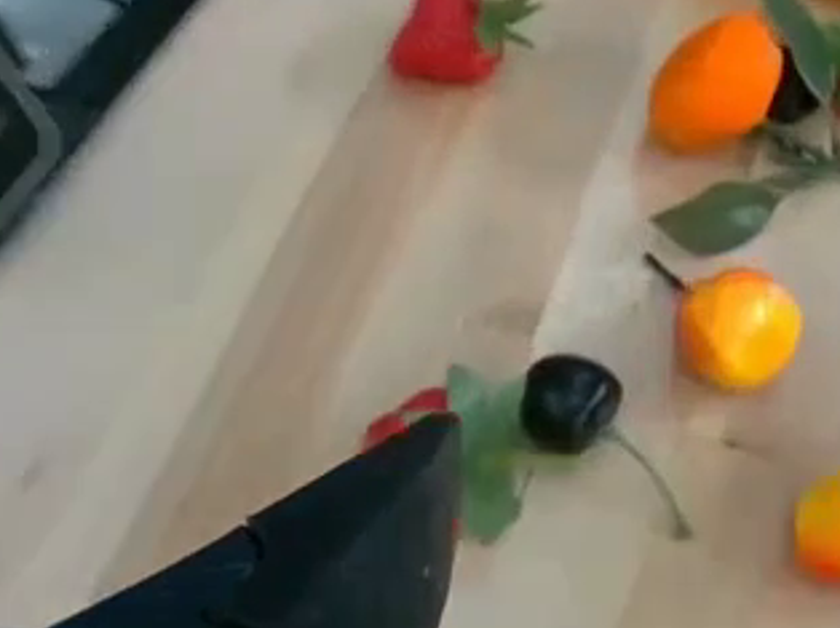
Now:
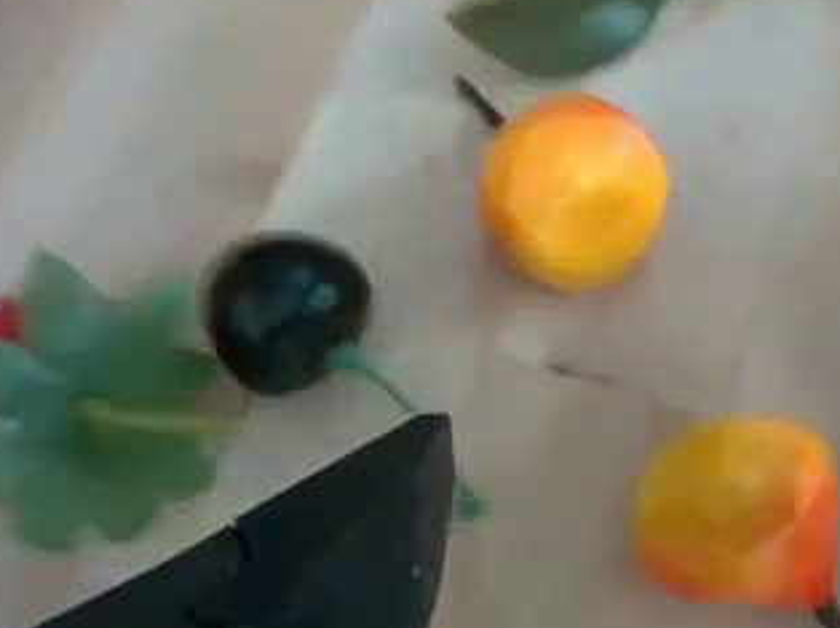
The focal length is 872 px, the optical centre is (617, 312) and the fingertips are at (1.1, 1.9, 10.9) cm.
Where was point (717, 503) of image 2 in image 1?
out of view
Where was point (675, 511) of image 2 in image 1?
[819, 532]
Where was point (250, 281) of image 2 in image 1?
[552, 382]
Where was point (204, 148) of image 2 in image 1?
[488, 299]
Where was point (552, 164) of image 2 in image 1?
[738, 310]
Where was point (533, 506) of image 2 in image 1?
[722, 531]
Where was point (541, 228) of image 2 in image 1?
[731, 351]
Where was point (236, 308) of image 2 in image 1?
[545, 399]
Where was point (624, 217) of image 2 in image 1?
[778, 344]
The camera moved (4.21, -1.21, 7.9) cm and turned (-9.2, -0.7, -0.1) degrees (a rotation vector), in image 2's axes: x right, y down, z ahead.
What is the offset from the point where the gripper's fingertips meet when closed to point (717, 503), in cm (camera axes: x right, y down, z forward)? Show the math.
Match in image 1: out of view, so can't triangulate
Depth by eye ~ 12.0 cm
Right of the camera = (x - centre x) * depth / focal length = (717 - 617) * 12.0 / 872 = 1.4 cm
Down from the camera = (y - centre y) * depth / focal length = (503 - 312) * 12.0 / 872 = 2.6 cm
From the fingertips = (right, down, depth) - fingertips = (1.4, 2.6, 12.0) - (1.1, 1.9, 10.9) = (0.3, 0.7, 1.1) cm
Between the fingers? maybe
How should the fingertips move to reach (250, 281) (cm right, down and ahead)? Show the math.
Match in image 1: (552, 382)
Lens distortion: small
Without the rotation = (552, 382) rotated by (9.2, 0.7, 0.1) degrees = (563, 242)
Shift in x = 563 - 250 = 313 px
Pixels from centre = 563 - 617 = -54 px
Depth = (focal length * move right - pixels from centre * move ahead) / shift = (872 * 4.21 - (-54) * 7.9) / 313 = (3671.12 - (-426.6)) / 313 = 4097.72 / 313 = 13.1 cm
Right of the camera = (x - centre x) * depth / focal length = (250 - 617) * 13.1 / 872 = -5.5 cm
Down from the camera = (y - centre y) * depth / focal length = (281 - 312) * 13.1 / 872 = -0.5 cm
From the fingertips = (right, down, depth) - fingertips = (-5.5, -0.5, 13.1) - (1.1, 1.9, 10.9) = (-6.6, -2.4, 2.2) cm
Between the fingers? no
